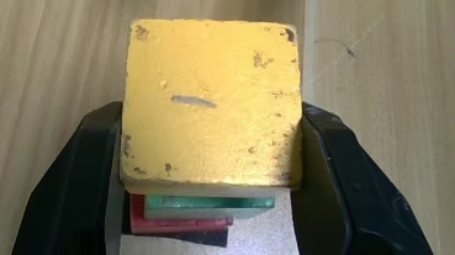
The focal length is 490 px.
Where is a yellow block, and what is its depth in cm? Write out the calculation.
Pixel: (213, 111)
Opposite edges: (123, 106), (299, 109)
Span in pixels = √((299 - 123)² + (109 - 106)²) = 176 px
True span ≈ 4.1 cm
Distance = focal length × true span / span in pixels = 490 × 4.1 / 176 = 11.4 cm
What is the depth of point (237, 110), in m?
0.11
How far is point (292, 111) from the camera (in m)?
0.11
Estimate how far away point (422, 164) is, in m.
0.24
